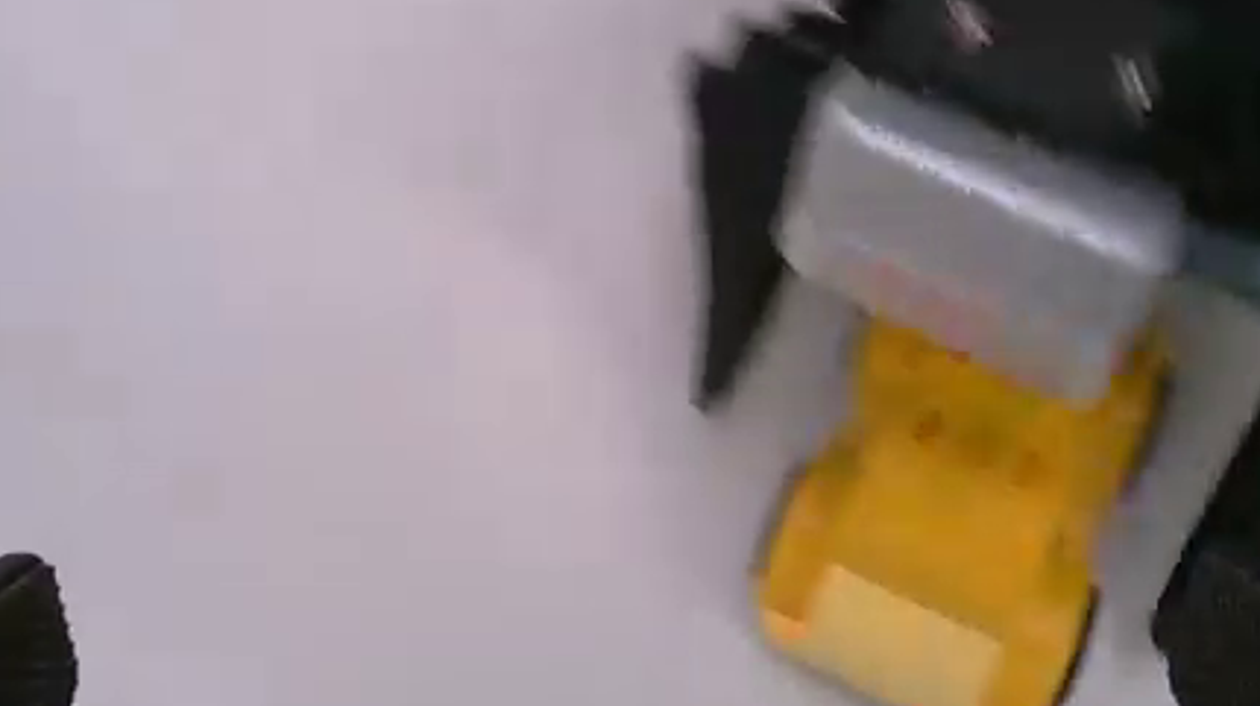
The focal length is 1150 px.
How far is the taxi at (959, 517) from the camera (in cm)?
21.3
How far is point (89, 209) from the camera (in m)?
0.32
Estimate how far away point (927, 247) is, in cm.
13.4
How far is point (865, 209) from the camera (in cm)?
13.5
